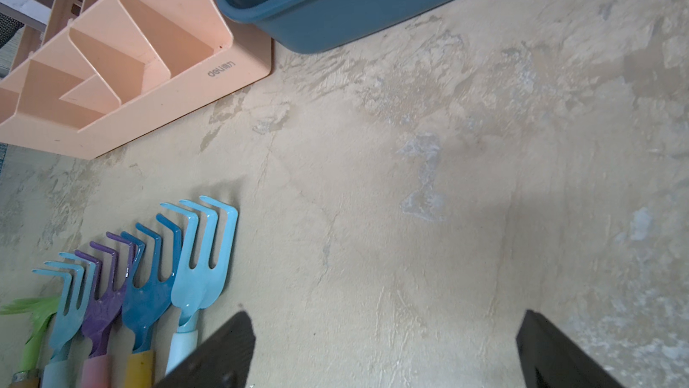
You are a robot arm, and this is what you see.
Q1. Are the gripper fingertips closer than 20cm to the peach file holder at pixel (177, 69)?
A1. No.

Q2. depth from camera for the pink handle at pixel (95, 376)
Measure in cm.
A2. Around 27.0cm.

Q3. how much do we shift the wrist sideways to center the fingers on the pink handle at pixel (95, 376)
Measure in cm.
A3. Left: 27.7cm.

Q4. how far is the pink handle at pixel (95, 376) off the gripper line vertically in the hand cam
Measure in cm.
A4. Down: 19.3cm.

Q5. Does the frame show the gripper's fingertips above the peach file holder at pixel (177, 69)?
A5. No.

